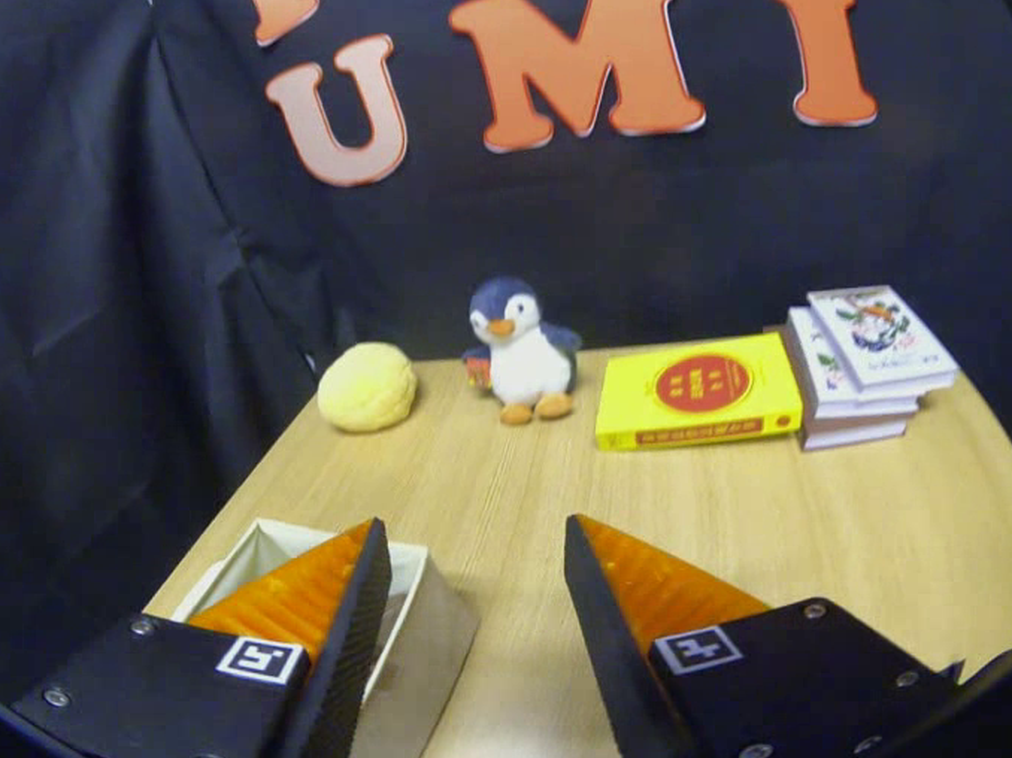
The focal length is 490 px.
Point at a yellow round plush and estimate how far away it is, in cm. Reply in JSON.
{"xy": [367, 387], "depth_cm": 74.8}
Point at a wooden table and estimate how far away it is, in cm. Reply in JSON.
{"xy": [842, 531], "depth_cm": 37.0}
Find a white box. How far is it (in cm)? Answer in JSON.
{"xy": [432, 627], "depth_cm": 32.2}
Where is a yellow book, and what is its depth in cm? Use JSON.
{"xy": [696, 393], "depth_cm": 59.5}
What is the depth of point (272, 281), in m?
1.168
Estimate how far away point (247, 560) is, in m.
0.372
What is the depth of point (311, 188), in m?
0.984
